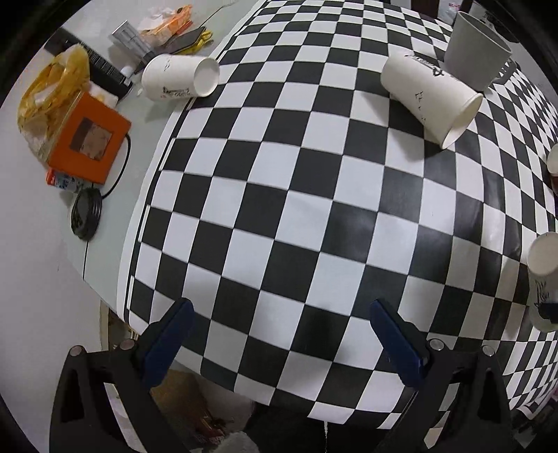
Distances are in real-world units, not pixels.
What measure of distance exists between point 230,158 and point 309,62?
0.152 metres

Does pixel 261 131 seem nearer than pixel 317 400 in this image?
No

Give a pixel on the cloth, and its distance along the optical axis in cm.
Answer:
[279,208], 17.4 cm

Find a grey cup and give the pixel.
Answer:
(478, 48)

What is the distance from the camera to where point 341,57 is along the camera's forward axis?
0.181m

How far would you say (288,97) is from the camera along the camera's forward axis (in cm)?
18.7

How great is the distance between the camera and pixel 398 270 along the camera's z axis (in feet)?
0.483

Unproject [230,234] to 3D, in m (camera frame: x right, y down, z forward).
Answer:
(-0.043, -0.001, 0.181)

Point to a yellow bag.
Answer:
[52, 93]

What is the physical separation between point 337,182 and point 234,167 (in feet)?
0.305

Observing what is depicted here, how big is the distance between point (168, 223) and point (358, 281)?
18.5 centimetres

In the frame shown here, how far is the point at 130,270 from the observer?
20.4 cm

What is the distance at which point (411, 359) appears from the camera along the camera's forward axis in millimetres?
61

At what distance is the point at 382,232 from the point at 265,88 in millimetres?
190

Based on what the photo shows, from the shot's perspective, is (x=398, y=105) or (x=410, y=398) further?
(x=398, y=105)

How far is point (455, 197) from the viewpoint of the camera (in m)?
0.141

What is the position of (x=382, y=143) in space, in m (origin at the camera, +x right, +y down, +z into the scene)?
(0.089, -0.081, 0.161)

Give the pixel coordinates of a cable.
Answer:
(85, 212)

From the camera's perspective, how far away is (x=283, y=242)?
0.170 metres

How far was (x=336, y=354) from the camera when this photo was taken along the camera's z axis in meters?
0.149

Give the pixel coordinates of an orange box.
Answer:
(89, 139)

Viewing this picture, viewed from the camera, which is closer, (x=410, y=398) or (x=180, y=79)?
(x=410, y=398)
